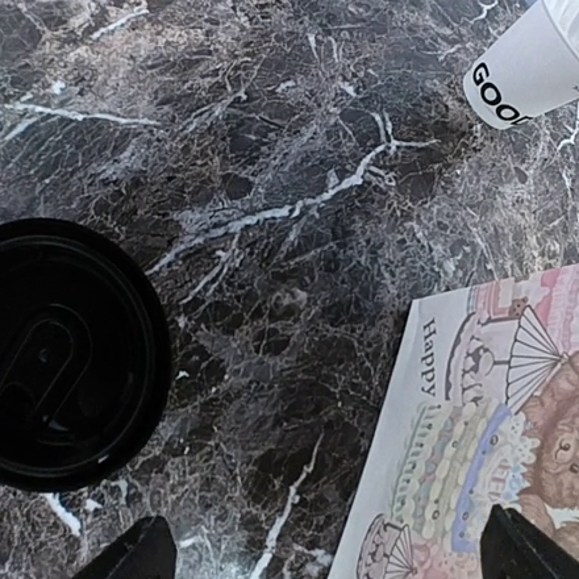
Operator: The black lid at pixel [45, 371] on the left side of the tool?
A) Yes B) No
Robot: A
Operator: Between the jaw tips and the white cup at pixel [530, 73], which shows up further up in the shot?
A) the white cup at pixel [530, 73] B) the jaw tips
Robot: A
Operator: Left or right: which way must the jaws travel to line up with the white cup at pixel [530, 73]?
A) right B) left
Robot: A
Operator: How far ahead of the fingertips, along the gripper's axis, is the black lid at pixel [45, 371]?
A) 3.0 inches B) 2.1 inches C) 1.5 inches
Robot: B
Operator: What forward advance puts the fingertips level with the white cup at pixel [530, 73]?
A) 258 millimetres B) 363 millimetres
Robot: A
